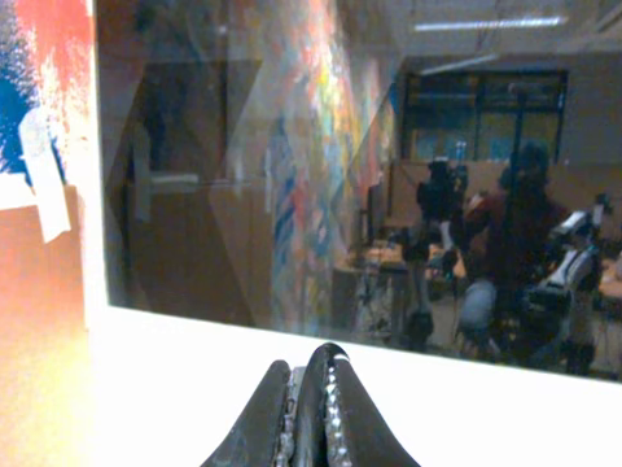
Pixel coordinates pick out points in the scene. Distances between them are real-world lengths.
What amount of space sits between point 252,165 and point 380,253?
0.25 meters

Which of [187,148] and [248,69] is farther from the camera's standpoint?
[187,148]

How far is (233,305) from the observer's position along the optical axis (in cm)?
72.1

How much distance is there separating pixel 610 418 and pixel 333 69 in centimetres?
61.7

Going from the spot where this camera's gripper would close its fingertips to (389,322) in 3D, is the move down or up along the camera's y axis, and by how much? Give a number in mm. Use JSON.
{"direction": "down", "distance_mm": 105}

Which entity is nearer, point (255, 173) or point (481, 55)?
point (481, 55)

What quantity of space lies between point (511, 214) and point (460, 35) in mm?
262

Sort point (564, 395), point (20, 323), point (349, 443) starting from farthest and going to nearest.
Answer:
1. point (20, 323)
2. point (564, 395)
3. point (349, 443)

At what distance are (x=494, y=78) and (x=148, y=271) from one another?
63.8 centimetres

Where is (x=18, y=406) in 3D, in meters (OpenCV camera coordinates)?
(-0.442, 0.262, 0.630)

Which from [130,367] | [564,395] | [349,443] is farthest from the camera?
[130,367]

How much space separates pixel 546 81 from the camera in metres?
0.57

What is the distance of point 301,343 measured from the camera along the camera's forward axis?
26.80 inches

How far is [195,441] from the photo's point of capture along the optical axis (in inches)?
29.22

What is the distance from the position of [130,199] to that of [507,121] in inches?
24.40

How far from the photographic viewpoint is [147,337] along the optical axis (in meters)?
0.75

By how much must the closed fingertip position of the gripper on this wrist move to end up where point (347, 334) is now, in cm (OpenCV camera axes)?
(6.0, 12.8, 58.3)

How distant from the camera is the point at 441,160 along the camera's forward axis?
0.61 meters

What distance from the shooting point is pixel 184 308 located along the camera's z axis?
0.74m

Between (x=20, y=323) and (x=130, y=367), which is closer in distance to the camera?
(x=20, y=323)

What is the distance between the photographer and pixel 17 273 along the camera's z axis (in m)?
0.61

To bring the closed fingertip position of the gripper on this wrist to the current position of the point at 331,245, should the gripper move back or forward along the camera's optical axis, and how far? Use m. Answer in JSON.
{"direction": "forward", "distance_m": 0.574}

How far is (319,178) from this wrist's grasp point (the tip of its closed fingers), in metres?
0.58

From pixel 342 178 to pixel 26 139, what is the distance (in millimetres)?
468

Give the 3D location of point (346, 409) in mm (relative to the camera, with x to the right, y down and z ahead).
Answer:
(6, 29, 69)

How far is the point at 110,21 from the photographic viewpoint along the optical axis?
702 mm

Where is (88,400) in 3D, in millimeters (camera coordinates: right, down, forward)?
(-404, 303, 758)
